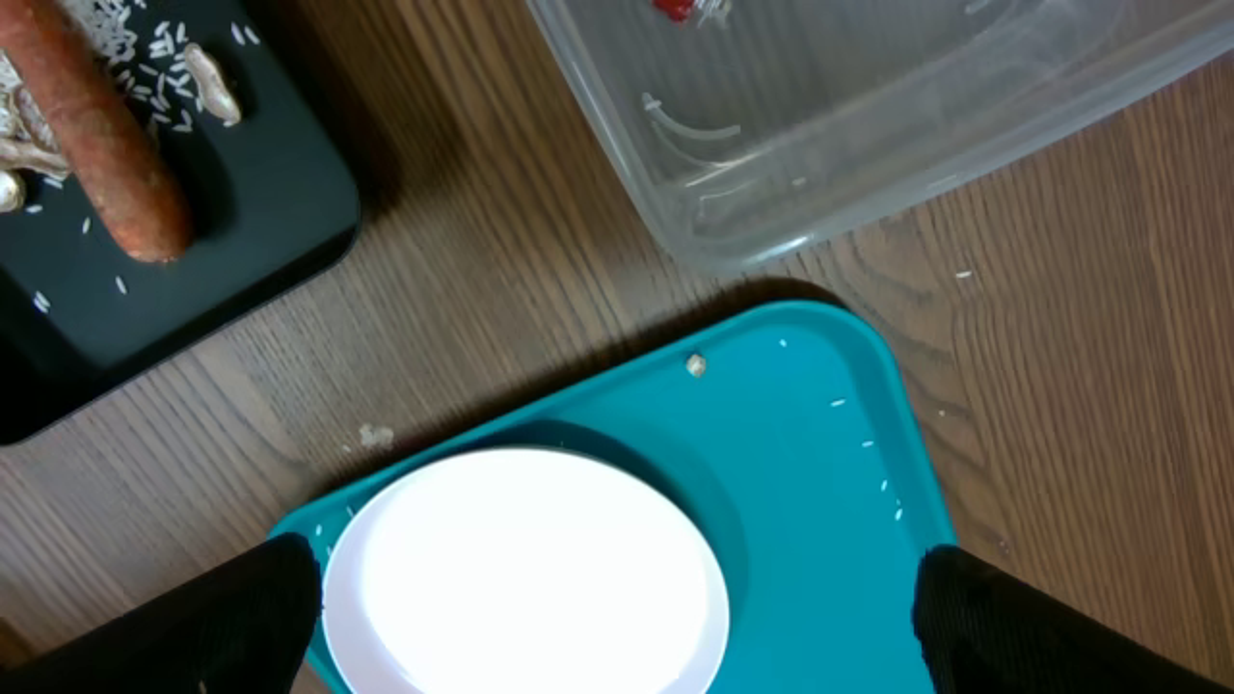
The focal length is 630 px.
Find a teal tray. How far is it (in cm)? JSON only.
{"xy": [774, 442], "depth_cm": 28.3}
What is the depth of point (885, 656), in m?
0.33
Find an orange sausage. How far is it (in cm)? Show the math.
Location: (122, 172)
Edges: (60, 147), (123, 107)
Apparent span = sqrt((123 - 60)^2 + (147 - 107)^2) = 75 px
True span ≈ 2.4 cm
Distance = focal length * true span / apparent span = 630 * 2.4 / 75 = 20.2 cm
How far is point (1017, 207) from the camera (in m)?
0.26
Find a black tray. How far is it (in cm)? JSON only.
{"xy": [263, 174], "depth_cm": 23.9}
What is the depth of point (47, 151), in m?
0.23
